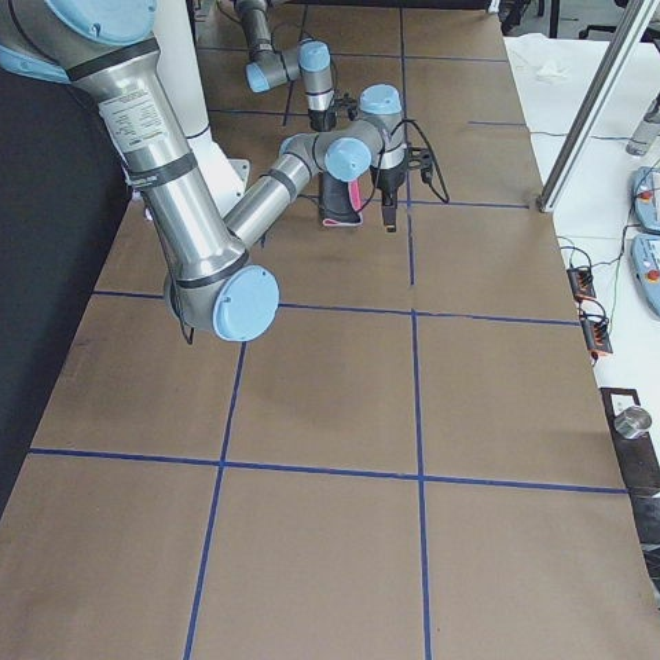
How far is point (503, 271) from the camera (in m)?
1.32
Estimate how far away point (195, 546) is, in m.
0.94
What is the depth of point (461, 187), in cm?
150.2
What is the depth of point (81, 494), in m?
0.99
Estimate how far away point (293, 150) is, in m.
1.00
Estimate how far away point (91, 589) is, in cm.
89.6
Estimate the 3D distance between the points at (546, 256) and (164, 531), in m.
1.13
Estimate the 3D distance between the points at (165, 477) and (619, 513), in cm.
87.7
